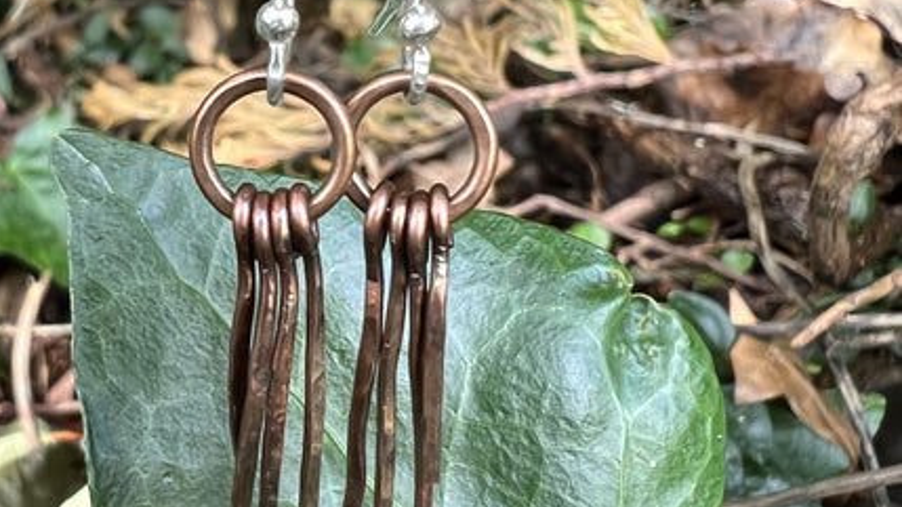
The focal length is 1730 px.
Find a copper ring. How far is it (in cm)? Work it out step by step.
Pixel: (299, 91)
Endpoints: (190, 135), (356, 139)
Apparent size = √((356 - 190)² + (139 - 135)²) = 166 px
Physical size ≈ 1.1 cm
Depth = focal length × physical size / apparent size = 1730 × 1.1 / 166 = 11.5 cm
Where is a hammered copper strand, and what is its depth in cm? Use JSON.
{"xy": [242, 501], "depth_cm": 10.9}
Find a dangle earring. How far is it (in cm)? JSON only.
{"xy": [274, 327], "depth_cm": 10.8}
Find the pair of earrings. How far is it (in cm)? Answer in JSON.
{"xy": [383, 322], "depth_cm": 11.1}
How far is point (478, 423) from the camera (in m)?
0.126
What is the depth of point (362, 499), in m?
0.112
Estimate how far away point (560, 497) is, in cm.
12.4
